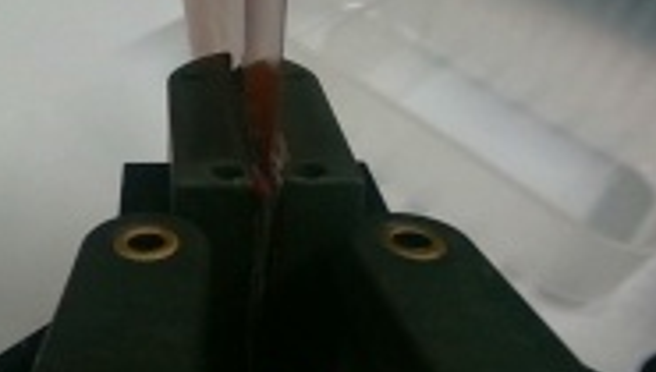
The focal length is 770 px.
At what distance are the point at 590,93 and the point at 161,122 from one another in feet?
0.777

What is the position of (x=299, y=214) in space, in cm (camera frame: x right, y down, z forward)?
(-0.3, 0.3, 8.1)

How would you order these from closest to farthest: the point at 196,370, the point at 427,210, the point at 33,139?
the point at 196,370 → the point at 33,139 → the point at 427,210

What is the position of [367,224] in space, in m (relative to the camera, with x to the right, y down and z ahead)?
(0.003, 0.004, 0.080)

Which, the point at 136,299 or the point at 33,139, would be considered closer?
the point at 136,299

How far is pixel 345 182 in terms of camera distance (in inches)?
3.17

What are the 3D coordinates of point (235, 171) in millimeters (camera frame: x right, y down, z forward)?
(-10, -2, 83)

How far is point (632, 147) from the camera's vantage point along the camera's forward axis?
459 mm

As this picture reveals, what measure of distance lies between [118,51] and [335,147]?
358 millimetres

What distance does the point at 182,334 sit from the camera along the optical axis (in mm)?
61

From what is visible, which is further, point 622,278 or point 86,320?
point 622,278

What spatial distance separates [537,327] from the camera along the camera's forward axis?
68mm

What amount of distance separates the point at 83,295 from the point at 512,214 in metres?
0.310

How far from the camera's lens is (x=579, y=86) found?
18.07 inches

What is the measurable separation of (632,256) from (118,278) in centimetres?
30.9

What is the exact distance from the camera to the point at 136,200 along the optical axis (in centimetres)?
8.8

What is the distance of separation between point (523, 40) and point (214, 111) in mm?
394

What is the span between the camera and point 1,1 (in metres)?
0.422

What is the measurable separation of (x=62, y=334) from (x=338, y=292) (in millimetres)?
31

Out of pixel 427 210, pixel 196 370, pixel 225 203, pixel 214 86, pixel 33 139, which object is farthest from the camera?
pixel 427 210

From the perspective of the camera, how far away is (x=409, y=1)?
0.488 m

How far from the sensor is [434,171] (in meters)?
0.371

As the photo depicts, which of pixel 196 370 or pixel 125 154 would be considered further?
pixel 125 154
